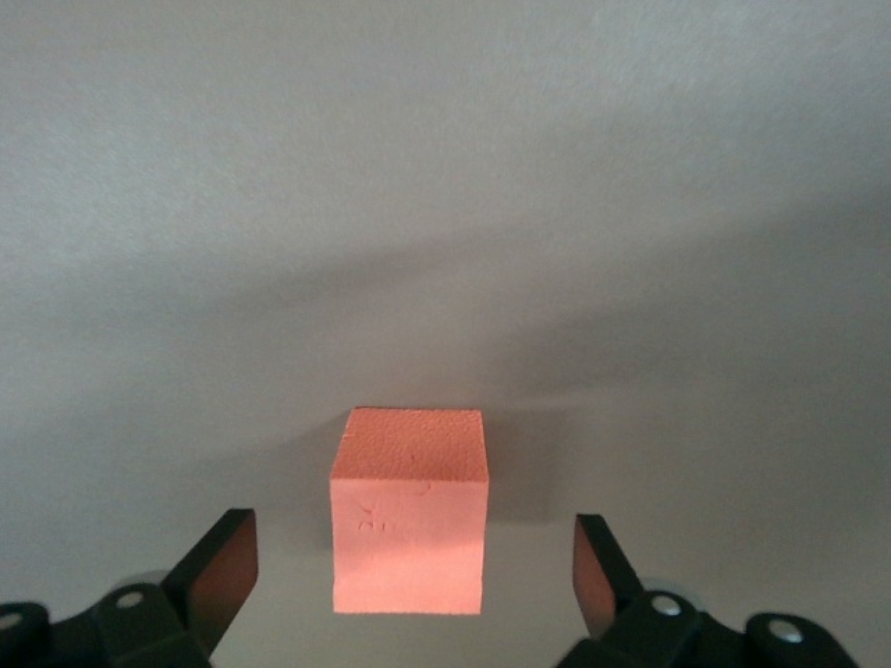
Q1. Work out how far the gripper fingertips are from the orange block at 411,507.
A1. 2.8cm

